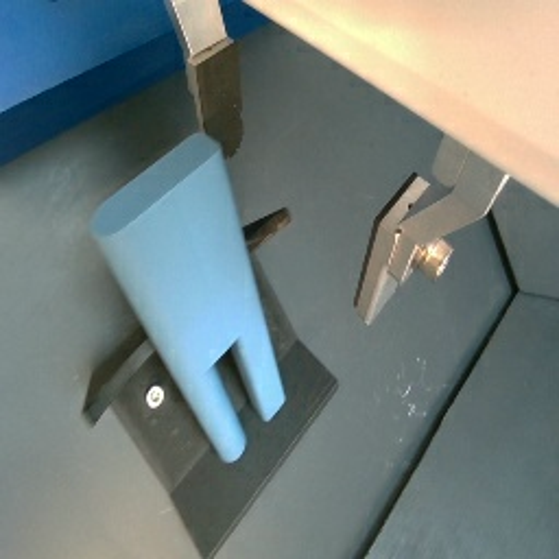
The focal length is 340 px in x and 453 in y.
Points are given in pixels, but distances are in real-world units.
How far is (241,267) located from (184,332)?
0.034m

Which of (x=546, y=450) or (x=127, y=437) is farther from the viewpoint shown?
(x=546, y=450)

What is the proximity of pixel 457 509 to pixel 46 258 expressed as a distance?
345 mm

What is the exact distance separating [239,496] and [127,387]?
0.085 meters

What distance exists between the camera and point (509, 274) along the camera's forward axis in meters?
0.392

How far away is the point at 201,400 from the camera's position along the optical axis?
7.04 inches

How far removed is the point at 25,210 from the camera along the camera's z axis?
194 mm

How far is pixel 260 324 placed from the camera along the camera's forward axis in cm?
18.7

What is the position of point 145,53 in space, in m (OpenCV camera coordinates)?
(-0.070, -0.093, 0.186)

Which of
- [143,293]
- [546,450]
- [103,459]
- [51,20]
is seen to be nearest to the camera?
[143,293]

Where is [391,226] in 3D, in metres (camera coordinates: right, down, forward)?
(0.037, -0.013, 0.107)

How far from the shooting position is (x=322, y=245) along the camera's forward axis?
280 mm

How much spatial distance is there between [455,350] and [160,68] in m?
0.330

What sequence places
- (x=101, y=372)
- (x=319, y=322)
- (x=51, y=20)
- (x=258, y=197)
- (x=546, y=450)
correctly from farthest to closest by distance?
(x=546, y=450)
(x=319, y=322)
(x=258, y=197)
(x=101, y=372)
(x=51, y=20)

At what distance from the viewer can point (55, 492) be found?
0.649ft

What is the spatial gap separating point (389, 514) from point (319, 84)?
0.928 feet

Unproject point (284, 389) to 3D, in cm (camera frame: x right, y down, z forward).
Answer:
(0.9, 5.9, 24.2)

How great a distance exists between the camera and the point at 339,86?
11.48 inches

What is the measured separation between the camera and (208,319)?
15.9 cm

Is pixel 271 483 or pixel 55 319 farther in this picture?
pixel 271 483

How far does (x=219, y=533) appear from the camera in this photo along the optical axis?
0.202m

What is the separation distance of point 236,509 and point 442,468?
203 mm

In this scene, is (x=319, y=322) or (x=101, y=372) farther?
(x=319, y=322)
